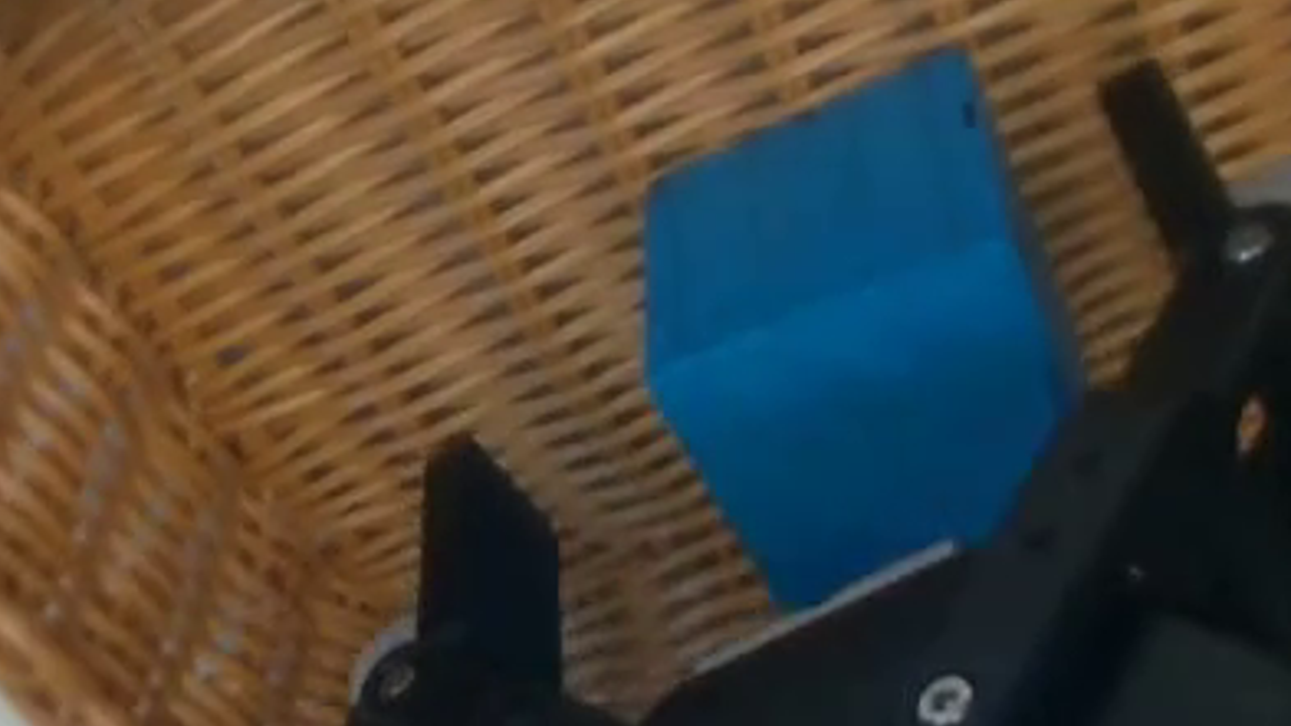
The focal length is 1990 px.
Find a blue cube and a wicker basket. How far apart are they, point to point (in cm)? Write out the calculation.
Blue cube: at (862, 349), depth ≈ 24.9 cm
Wicker basket: at (175, 162), depth ≈ 30.2 cm
Difference across the image ≈ 10.2 cm
Depth difference = 30.2 − 24.9 = 5.3 cm
Distance = √(difference across the image² + depth difference²) = √(10.2² + 5.3²) = 11.5 cm
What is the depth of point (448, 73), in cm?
29.1
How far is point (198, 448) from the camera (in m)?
0.332
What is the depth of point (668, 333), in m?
0.261
